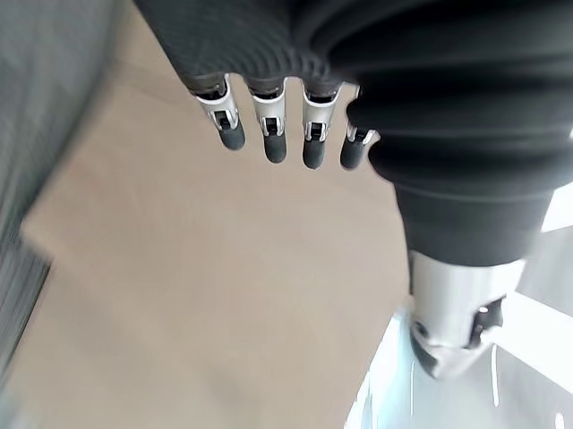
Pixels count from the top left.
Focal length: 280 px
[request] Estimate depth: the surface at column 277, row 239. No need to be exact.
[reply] The surface at column 277, row 239 lies at roughly 559 millimeters from the camera.
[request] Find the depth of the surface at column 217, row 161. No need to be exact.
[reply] The surface at column 217, row 161 has a depth from the camera of 592 millimeters.
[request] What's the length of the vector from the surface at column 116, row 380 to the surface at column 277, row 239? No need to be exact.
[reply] Going straight from the surface at column 116, row 380 to the surface at column 277, row 239 covers 547 millimeters.
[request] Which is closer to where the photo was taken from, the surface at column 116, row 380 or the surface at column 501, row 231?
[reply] Comparing how far the surface at column 116, row 380 and the surface at column 501, row 231 are from the camera, the nearer is the surface at column 501, row 231.
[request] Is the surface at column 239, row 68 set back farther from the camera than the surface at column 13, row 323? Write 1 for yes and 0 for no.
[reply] 0
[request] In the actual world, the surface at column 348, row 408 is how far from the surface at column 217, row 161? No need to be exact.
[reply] The vector from the surface at column 348, row 408 to the surface at column 217, row 161 has a length of 546 millimeters.
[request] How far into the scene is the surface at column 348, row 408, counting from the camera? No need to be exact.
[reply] From the viewpoint of this photo, the surface at column 348, row 408 is 497 millimeters away.
